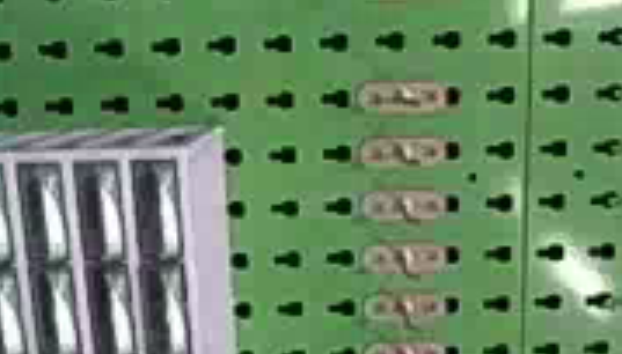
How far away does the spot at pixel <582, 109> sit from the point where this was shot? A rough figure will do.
Roughly 0.67 meters

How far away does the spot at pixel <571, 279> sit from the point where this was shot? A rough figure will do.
Roughly 0.70 meters

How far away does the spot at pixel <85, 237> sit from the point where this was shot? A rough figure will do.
Roughly 0.56 meters

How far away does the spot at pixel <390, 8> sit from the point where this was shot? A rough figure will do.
Roughly 0.66 meters

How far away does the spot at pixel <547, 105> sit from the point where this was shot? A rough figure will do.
Roughly 0.67 meters

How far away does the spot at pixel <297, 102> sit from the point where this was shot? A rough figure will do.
Roughly 0.68 meters

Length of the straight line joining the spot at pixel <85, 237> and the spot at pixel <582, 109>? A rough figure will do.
Roughly 0.44 meters

